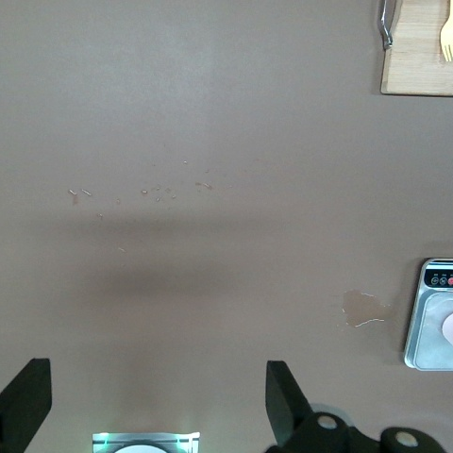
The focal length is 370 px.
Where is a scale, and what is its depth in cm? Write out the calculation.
Location: (449, 288)
Edge pixels: (439, 370), (451, 258)
Size in pixels = √((451 - 439)² + (370 - 258)²) = 113 px
Physical size ≈ 19.6 cm
Distance from the camera = focal length × physical size / size in pixels = 370 × 19.6 / 113 = 64.2 cm
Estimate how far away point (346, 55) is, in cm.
52.3
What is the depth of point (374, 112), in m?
0.545
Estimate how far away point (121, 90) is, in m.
0.518
